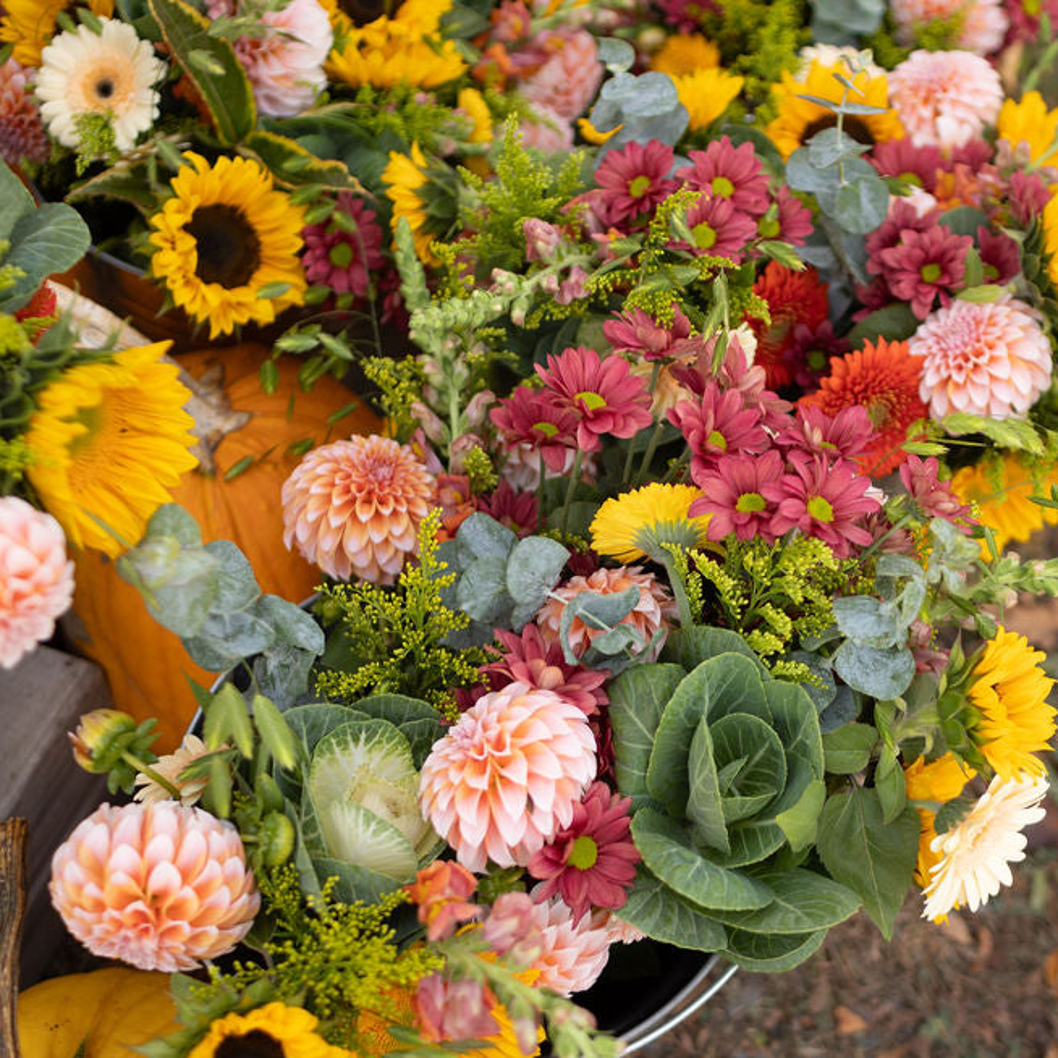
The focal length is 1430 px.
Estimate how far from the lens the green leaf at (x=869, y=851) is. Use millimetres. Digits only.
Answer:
705
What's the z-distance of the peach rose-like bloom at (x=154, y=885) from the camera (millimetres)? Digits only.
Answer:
574
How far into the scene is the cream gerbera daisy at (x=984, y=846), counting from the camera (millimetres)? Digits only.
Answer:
697
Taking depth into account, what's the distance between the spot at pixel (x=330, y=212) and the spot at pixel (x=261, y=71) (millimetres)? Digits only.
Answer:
87
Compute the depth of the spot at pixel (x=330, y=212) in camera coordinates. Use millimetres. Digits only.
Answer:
835
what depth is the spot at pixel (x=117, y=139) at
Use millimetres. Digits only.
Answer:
781
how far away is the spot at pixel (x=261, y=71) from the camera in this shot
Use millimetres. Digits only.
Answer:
822
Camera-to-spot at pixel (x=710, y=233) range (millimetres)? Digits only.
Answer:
754
